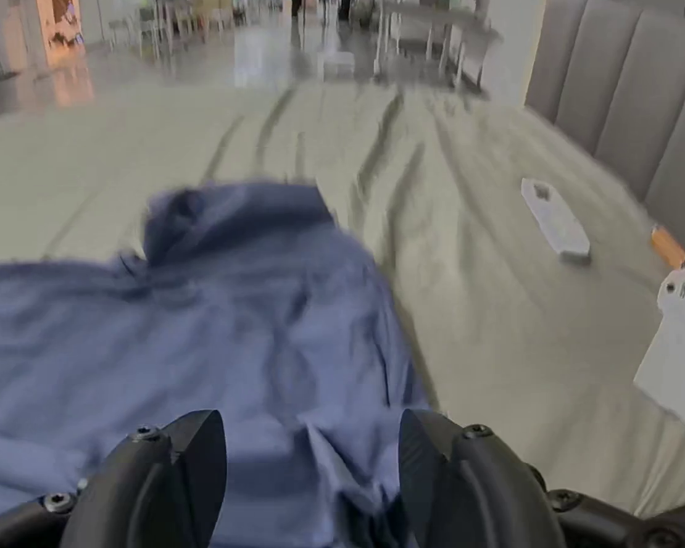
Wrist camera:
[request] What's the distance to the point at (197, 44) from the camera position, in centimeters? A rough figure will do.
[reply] 416 cm
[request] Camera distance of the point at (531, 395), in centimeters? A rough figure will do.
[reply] 23 cm
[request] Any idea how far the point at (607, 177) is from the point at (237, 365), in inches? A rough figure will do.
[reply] 27 in
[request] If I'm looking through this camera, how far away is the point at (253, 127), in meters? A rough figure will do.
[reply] 0.52 m
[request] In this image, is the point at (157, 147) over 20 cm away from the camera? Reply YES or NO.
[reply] YES
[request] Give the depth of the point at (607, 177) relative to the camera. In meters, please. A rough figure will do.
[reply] 0.52 m
